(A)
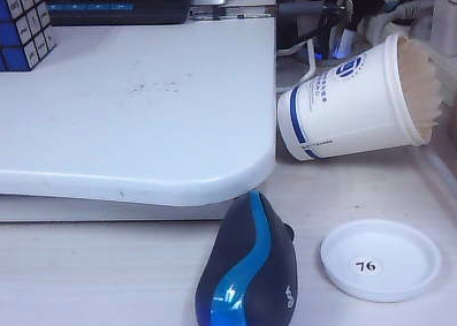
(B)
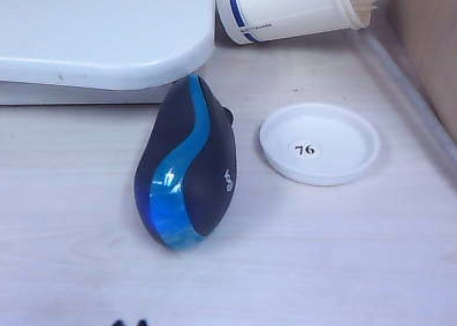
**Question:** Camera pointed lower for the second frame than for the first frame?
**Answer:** Yes.

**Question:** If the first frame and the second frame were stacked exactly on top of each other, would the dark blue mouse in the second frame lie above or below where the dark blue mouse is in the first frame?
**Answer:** Above.

